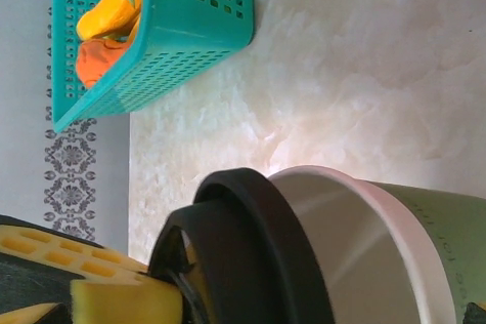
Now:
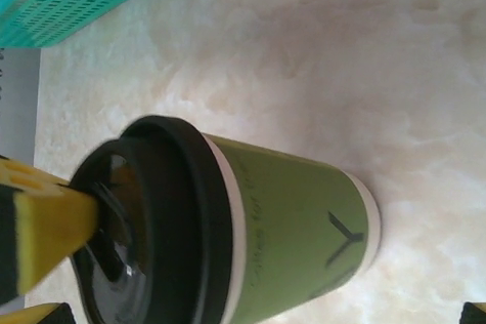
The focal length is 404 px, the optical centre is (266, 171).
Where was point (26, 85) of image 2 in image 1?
[117, 145]
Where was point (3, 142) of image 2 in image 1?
[99, 203]
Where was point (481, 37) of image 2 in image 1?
out of view
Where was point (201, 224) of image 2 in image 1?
moved
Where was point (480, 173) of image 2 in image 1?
out of view
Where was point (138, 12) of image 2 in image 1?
[231, 77]
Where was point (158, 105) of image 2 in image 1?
hidden
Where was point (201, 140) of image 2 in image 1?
moved
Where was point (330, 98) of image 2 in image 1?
out of view
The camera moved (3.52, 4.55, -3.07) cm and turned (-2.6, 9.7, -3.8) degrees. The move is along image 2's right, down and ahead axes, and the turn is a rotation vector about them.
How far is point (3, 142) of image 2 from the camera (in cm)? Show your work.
Same point in image 1: (99, 203)
Lens distortion: small
With the camera's turn undone = (99, 203) rotated by (2.6, -9.7, 3.8) degrees = (11, 172)
Parallax in y = 172 - 142 = 30 px
Pixels from centre = 172 - 171 = 1 px
Depth = (focal length * move down - pixels from centre * move ahead) / parallax = (404 * 4.55 - 1 * (-3.07)) / 30 = (1838.2 - (-3.07)) / 30 = 1841.27 / 30 = 61.4 cm
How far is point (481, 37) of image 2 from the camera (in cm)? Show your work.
Same point in image 1: out of view, so can't triangulate
Depth by eye ~ 17.2 cm
